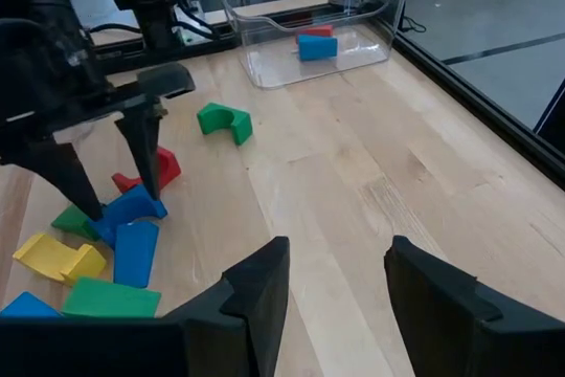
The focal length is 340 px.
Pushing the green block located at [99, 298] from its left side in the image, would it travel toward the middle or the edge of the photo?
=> the middle
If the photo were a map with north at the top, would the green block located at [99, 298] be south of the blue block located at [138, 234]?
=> yes
